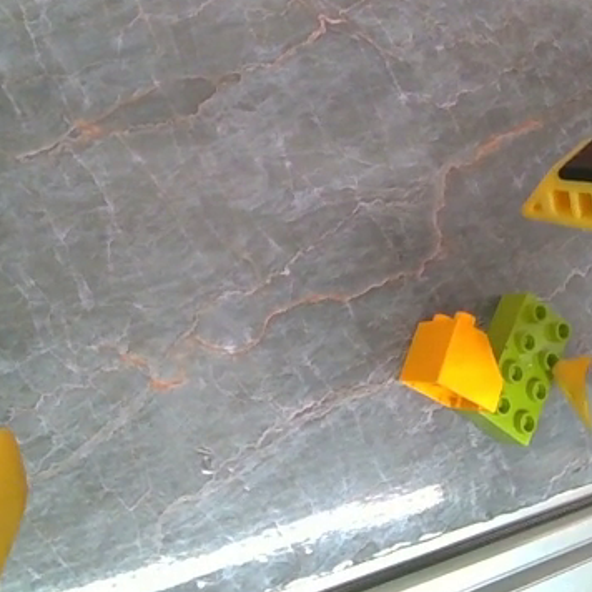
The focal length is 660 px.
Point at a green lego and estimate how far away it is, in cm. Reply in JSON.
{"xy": [529, 335], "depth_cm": 30.1}
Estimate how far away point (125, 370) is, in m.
0.243
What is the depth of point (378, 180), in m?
0.308
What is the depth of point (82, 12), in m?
0.262
